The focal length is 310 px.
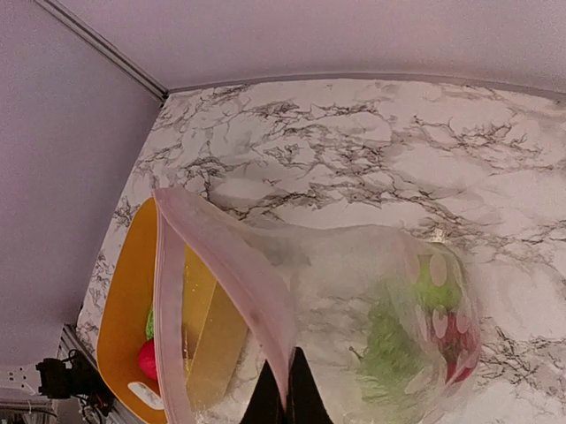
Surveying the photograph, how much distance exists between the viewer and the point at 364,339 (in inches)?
13.03

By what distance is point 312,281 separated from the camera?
391mm

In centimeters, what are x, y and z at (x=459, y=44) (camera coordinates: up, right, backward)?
(23.8, 26.5, -34.1)

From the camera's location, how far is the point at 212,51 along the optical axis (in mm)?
584

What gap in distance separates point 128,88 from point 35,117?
0.921 ft

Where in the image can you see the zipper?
(238,274)

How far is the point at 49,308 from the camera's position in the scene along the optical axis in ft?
2.050

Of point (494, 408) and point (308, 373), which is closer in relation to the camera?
point (308, 373)

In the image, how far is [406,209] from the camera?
0.370m

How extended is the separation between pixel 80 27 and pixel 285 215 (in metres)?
0.702

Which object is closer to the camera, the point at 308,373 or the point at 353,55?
the point at 308,373

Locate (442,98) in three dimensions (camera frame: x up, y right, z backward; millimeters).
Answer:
(167, 251, -393)

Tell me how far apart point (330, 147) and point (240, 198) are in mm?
171

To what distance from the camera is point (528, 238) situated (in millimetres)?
278

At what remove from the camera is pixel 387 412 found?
274 mm

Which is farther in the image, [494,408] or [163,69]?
[163,69]

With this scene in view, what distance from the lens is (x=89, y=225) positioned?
713 millimetres

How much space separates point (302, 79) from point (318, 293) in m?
0.388
